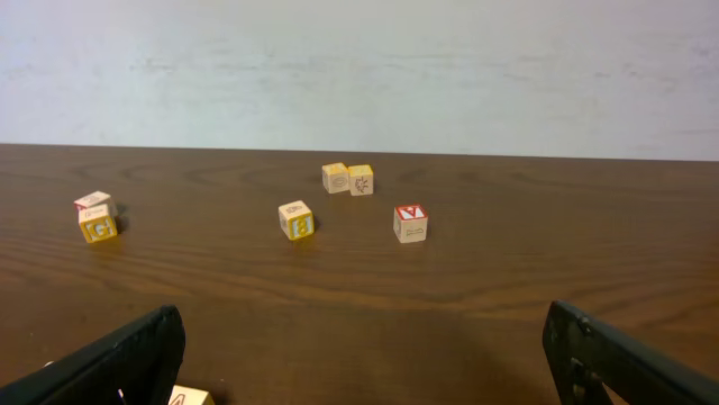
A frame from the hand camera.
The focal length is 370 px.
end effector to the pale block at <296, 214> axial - 11in
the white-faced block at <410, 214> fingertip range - 12in
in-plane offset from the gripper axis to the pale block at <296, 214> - 3in left and 4in down
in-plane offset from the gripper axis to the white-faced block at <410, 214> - 2in right and 4in down
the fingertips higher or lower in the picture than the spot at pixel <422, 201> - lower
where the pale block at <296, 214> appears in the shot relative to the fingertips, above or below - above
